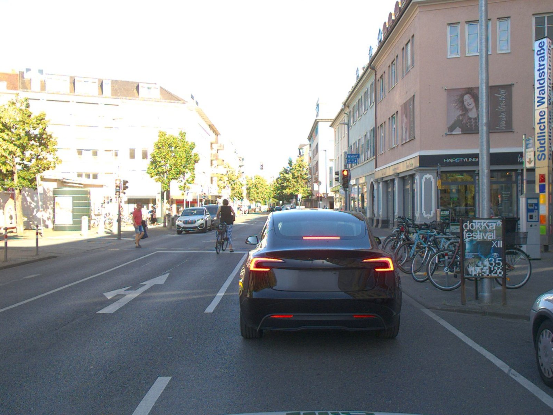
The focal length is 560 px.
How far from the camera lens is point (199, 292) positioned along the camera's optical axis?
10008 mm

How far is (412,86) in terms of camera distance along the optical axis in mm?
28776

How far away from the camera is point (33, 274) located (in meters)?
14.1

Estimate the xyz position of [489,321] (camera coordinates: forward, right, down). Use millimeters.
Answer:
(7337, 2842, 1444)

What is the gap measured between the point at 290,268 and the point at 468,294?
3974 mm

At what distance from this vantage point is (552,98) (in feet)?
55.1

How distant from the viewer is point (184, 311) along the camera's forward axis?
8.21 m

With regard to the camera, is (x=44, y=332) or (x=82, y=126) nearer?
(x=44, y=332)

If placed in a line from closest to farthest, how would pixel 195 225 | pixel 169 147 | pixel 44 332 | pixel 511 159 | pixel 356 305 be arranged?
pixel 356 305
pixel 44 332
pixel 511 159
pixel 195 225
pixel 169 147

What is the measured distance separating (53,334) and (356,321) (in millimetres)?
3737

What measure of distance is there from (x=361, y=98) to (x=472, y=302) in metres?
39.2

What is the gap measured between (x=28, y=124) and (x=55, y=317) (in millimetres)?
28857

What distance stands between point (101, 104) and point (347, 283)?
80757 mm

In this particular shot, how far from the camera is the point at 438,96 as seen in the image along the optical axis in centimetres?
2683

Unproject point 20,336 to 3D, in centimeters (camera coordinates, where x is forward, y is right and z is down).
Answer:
(687, -307, 148)

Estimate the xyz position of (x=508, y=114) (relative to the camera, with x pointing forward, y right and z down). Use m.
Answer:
(25.65, 10.87, -4.14)

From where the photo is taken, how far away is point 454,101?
2642cm

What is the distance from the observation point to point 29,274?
1411 cm

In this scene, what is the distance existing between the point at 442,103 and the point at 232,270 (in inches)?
685

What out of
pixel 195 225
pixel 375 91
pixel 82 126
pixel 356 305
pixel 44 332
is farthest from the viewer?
pixel 82 126

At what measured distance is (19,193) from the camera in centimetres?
3414

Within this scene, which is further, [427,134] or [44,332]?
[427,134]
